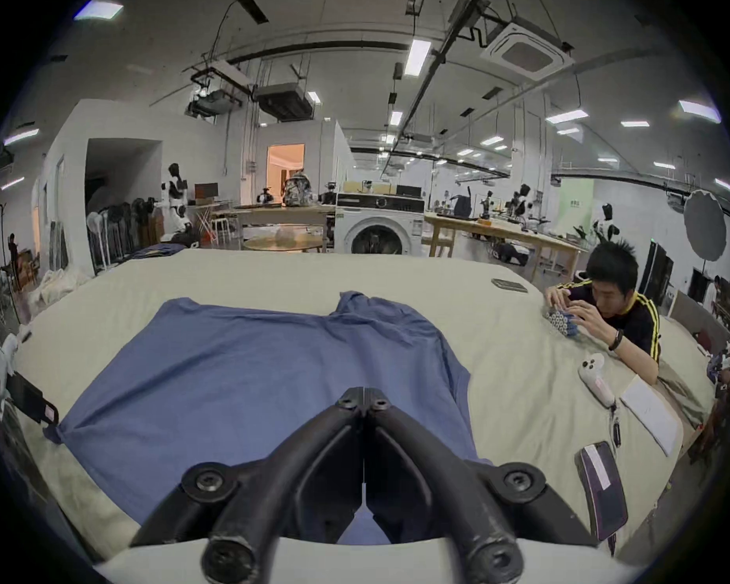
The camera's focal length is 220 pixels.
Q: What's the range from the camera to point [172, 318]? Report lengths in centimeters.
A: 39.8 cm.
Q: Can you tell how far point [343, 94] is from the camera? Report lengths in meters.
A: 5.813 m.
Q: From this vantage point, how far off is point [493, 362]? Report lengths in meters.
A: 0.364 m.
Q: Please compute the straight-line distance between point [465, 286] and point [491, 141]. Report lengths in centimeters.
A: 802.9 cm.
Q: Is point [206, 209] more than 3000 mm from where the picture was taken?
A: Yes.
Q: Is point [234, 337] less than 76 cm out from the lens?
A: Yes.
